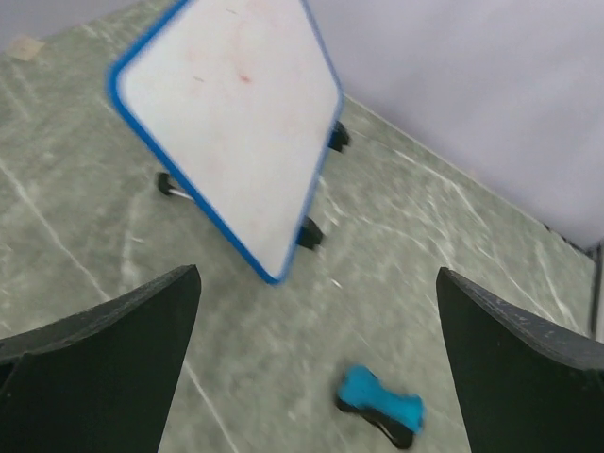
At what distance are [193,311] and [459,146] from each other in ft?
1.733

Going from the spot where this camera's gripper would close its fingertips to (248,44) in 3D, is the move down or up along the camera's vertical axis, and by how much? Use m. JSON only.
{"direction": "up", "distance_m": 0.174}

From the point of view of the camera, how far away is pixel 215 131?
1.000ft

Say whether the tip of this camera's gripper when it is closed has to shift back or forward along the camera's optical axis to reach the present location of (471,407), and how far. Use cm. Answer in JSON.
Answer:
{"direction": "back", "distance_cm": 4.1}

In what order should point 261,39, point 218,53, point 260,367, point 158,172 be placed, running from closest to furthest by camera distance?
1. point 218,53
2. point 260,367
3. point 261,39
4. point 158,172

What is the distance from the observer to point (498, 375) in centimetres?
9.0

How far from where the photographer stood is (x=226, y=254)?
0.392 m

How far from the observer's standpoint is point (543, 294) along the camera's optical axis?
18.27 inches

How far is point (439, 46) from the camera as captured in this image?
19.79 inches

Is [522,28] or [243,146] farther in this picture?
[522,28]

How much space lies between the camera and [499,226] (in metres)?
0.508

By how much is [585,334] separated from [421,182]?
26.4 centimetres

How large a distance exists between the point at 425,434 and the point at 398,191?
0.891 feet

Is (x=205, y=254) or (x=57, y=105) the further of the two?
(x=57, y=105)

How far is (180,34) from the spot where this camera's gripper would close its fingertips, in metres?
0.217

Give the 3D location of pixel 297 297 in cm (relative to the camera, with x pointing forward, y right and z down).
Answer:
(38.5, -0.3, 6.7)

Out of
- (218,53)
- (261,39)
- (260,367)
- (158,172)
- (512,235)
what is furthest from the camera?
(512,235)

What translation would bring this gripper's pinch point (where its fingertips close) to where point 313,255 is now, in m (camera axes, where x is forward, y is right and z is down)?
(0.265, 0.007, 0.011)

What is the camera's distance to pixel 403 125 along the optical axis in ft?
1.986

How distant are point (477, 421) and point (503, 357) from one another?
0.028 meters

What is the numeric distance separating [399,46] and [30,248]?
1.548 feet

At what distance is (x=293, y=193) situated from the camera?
1.306ft

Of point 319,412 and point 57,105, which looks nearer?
point 319,412

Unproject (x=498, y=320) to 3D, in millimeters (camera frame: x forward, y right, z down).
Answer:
(91, 46, 22)

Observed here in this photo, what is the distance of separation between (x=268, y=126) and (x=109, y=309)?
0.945ft

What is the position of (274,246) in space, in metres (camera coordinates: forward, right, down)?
(0.361, -0.023, 0.018)

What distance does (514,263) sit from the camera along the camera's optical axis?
0.479 metres
